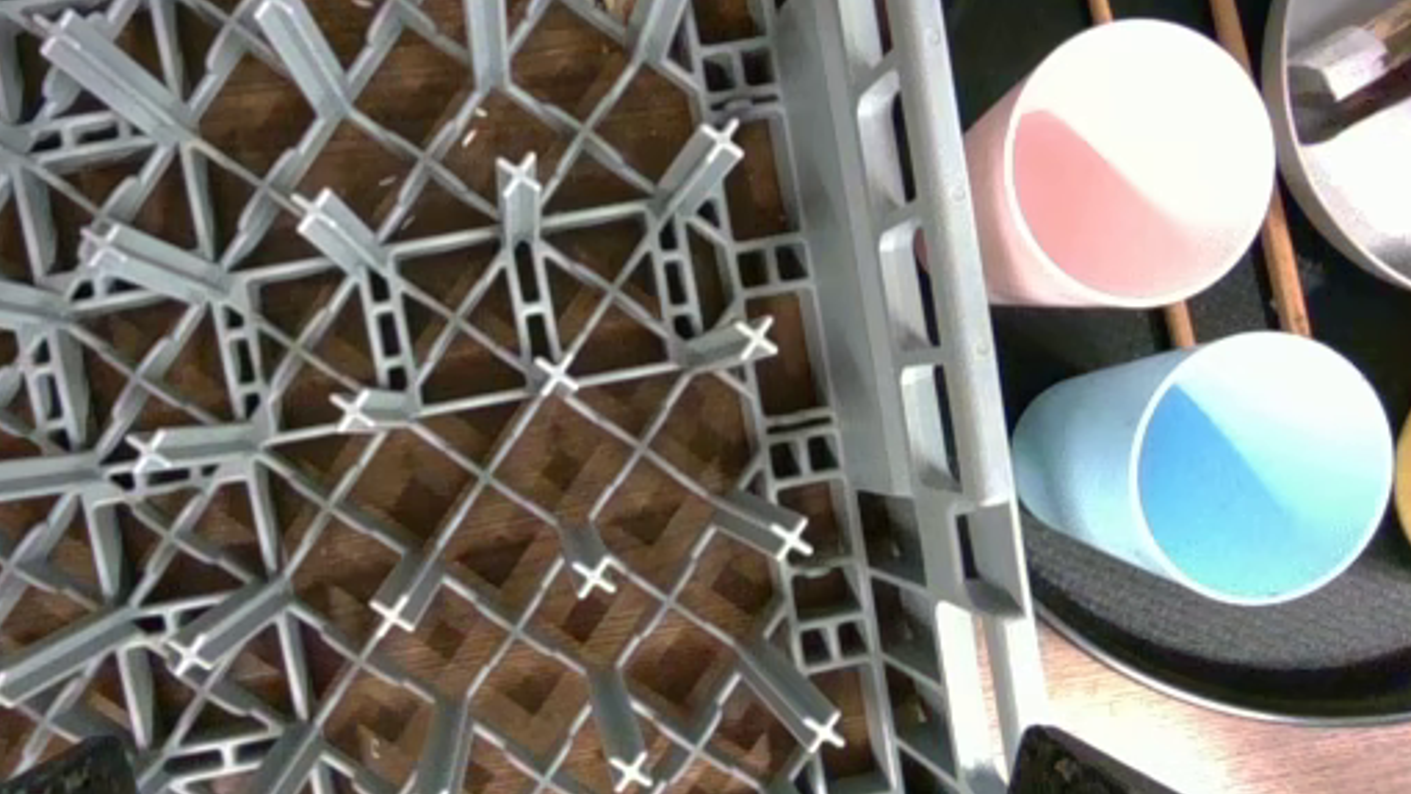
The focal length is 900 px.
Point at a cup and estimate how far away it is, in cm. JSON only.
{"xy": [1202, 452], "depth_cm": 29.7}
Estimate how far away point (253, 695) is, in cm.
31.4
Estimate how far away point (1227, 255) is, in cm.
24.5
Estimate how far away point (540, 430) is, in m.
0.316
